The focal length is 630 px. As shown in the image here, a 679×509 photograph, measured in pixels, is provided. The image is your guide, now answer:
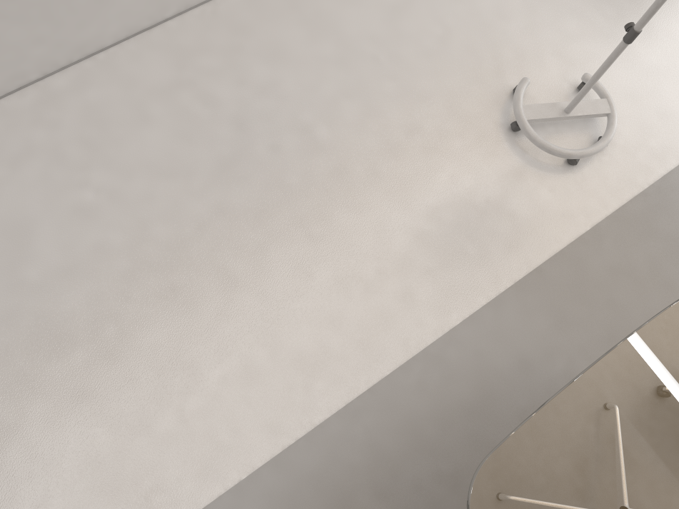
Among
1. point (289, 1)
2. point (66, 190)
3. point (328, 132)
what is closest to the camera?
point (66, 190)

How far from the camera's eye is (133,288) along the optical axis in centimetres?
277

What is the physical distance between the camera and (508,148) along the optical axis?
3.23m

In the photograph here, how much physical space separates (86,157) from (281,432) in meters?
1.55

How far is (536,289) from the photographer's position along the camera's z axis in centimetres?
299

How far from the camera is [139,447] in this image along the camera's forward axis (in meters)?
2.56

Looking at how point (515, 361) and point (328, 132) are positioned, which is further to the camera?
point (328, 132)

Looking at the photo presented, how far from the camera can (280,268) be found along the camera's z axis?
288 cm

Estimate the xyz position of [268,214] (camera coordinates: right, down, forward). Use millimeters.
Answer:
(-331, -187, 2958)

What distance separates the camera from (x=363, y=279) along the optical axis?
9.54 ft

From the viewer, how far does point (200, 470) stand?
101 inches

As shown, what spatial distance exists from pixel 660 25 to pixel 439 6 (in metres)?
1.29

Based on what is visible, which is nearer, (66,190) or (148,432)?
(148,432)

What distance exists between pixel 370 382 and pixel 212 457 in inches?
28.7

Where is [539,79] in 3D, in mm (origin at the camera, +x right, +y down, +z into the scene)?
(1070, -936, 3401)

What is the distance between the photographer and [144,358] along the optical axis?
267 cm

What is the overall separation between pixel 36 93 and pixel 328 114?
1409mm

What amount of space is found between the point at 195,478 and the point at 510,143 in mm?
2182

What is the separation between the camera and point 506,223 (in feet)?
10.1

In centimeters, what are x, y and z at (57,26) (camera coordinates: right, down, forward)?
(-127, -103, 285)

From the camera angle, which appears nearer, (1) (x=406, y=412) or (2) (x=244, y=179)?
(1) (x=406, y=412)

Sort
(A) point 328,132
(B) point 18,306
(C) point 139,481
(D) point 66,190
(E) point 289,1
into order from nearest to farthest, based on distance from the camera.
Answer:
(C) point 139,481, (B) point 18,306, (D) point 66,190, (A) point 328,132, (E) point 289,1

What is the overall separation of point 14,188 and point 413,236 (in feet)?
6.04
